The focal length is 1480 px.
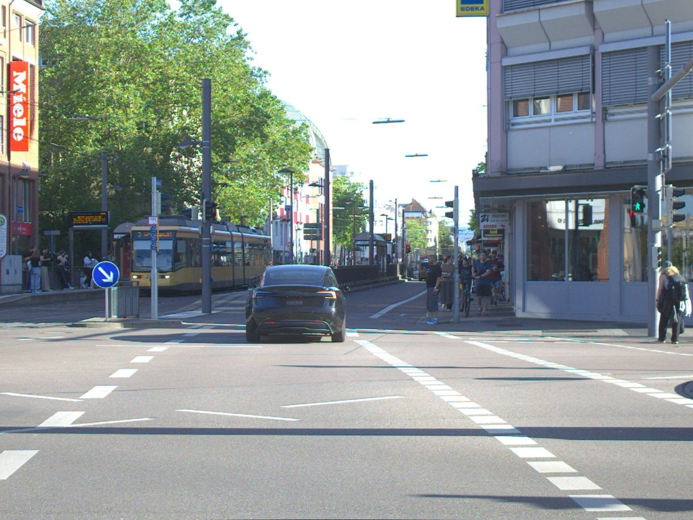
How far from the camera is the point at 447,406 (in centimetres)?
1484

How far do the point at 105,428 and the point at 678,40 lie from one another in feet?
82.3

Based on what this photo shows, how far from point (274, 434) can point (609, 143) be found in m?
25.6

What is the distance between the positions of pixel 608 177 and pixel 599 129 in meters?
1.59

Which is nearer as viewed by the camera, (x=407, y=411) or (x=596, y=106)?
(x=407, y=411)

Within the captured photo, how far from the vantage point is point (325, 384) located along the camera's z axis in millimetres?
17957

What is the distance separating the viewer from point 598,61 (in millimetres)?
36812

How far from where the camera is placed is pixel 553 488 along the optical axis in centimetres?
931

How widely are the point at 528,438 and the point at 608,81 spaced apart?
1020 inches

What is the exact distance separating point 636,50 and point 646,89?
980 millimetres

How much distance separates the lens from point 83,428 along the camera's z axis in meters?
12.9

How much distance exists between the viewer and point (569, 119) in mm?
37814

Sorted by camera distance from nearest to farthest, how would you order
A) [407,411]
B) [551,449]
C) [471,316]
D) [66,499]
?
[66,499] → [551,449] → [407,411] → [471,316]

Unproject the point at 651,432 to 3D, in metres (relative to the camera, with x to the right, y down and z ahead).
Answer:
(2.48, 1.39, 12.13)

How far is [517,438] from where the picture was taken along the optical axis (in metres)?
11.9

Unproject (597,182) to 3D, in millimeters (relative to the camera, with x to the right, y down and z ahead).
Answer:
(6123, -1879, 36216)

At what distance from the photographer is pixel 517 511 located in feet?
27.9

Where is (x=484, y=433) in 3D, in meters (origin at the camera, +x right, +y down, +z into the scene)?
(1.14, 1.41, 12.23)

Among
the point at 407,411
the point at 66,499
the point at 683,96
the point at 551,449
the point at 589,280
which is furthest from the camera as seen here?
the point at 589,280

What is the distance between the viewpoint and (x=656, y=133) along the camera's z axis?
117 feet

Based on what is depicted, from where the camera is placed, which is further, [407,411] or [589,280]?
[589,280]

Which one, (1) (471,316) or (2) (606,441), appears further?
(1) (471,316)

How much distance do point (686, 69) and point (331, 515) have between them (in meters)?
28.2
